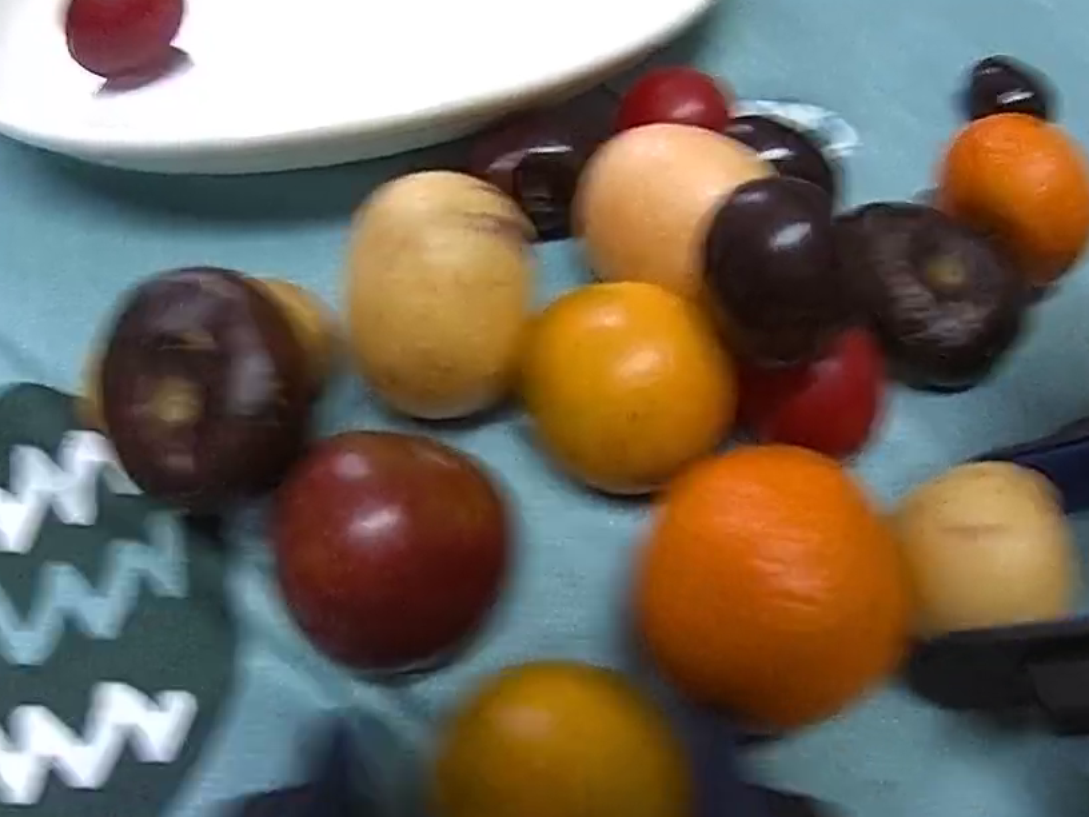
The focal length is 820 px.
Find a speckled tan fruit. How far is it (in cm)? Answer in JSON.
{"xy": [437, 263], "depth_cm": 13.0}
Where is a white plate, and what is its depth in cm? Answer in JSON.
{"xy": [339, 35], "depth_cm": 20.4}
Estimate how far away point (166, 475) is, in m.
0.122
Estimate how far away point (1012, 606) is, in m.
0.118
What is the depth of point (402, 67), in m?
0.198
